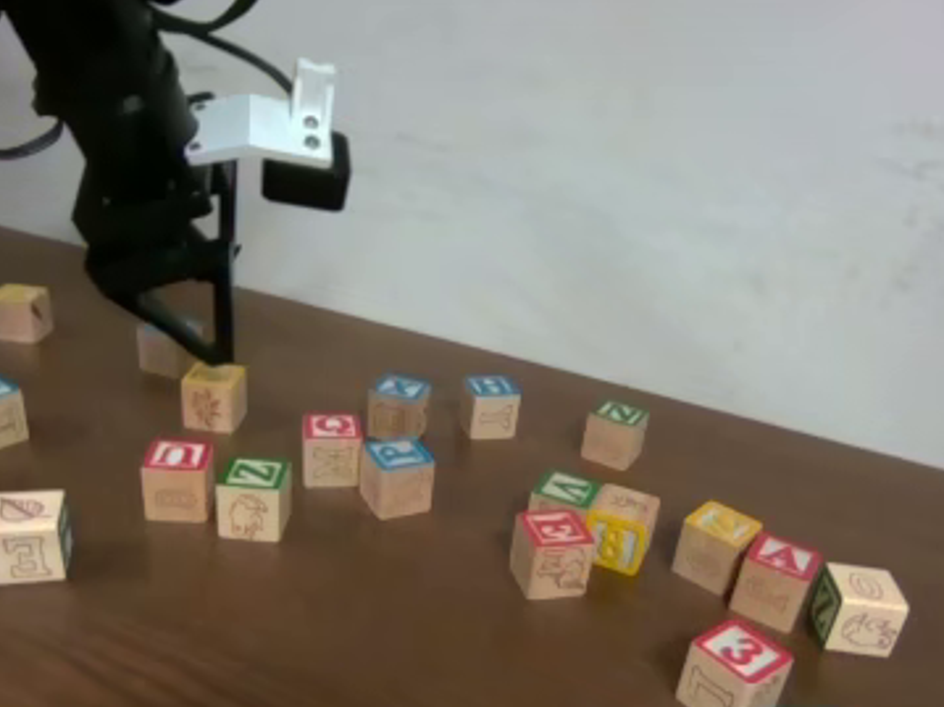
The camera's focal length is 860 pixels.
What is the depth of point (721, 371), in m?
0.607
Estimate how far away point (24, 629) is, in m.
0.349
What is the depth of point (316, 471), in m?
0.464
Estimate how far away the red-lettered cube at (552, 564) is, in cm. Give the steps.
True size ~ 4.1 cm
Opposite edges: (552, 511), (552, 597)
Apparent size = 597 - 511 = 86 px
Depth = focal length * true size / apparent size = 860 * 4.1 / 86 = 41.0 cm
